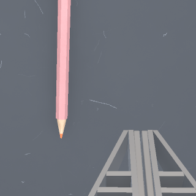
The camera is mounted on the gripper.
Compared with the fingertips, the pencil near (63, 51) sits off to the side by 4.7 centimetres to the left.
